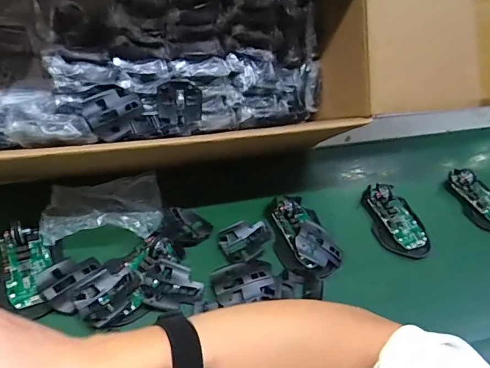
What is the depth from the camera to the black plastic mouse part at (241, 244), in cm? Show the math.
Edges: (216, 236), (272, 236)
True size parallel to the image plane ≈ 7.0 cm
Size in the image = 272 - 216 = 56 px
Focal length ≈ 410 px
Distance = focal length × true size / size in the image = 410 × 7.0 / 56 = 51.2 cm
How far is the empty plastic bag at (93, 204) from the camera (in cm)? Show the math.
Edges: (39, 222), (162, 205)
True size parallel to the image plane ≈ 14.7 cm
Size in the image = √((162 - 39)² + (222 - 205)²) = 124 px
Distance = focal length × true size / size in the image = 410 × 14.7 / 124 = 48.6 cm
